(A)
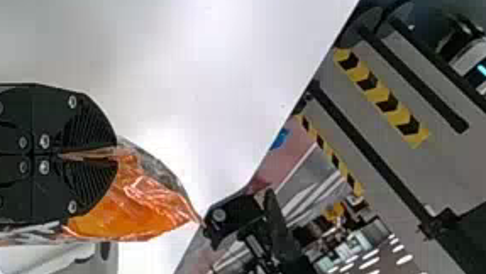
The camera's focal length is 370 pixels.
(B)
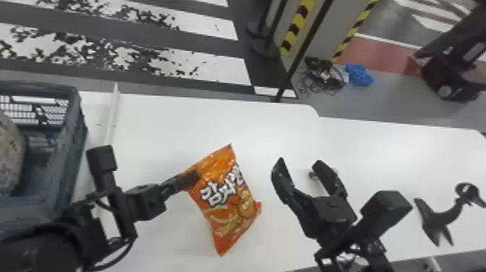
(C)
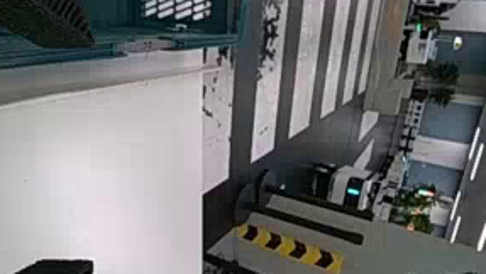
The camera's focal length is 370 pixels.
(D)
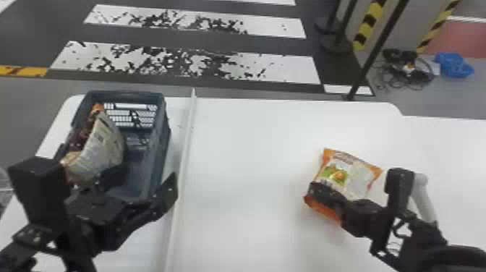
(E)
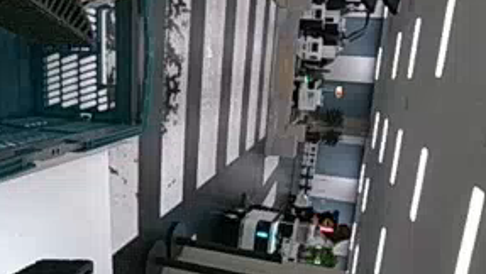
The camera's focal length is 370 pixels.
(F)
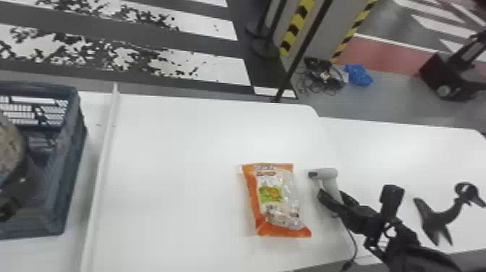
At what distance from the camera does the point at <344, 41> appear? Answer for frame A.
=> 2.4 metres
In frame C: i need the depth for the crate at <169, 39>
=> 0.3 metres
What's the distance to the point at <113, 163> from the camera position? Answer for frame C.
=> 0.5 metres
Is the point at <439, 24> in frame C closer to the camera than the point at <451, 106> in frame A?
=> No
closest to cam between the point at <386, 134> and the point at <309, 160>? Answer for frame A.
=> The point at <386, 134>
